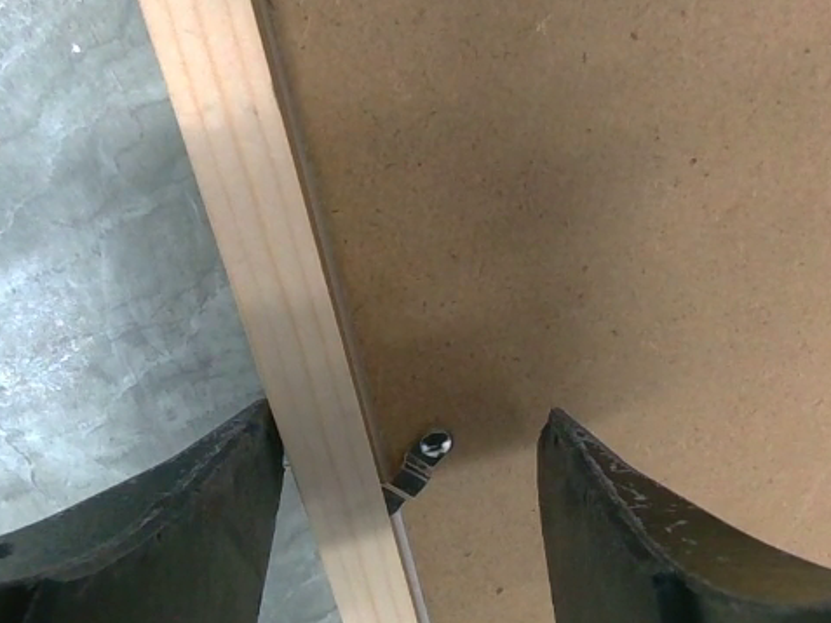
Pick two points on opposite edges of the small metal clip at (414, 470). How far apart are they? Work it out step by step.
Physical size ≈ 2.0 cm
Edges: (387, 508), (443, 431)
Size in pixels = √((443 − 387)² + (508 − 431)²) = 95 px
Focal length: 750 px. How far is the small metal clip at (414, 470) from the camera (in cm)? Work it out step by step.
Distance from the camera = focal length × physical size / size in pixels = 750 × 2.0 / 95 = 15.8 cm
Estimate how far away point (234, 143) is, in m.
0.112
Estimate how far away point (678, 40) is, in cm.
13.6
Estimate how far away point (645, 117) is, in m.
0.140
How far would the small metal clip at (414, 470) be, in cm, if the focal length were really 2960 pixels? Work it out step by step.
Distance from the camera = focal length × physical size / size in pixels = 2960 × 2.0 / 95 = 62.3 cm
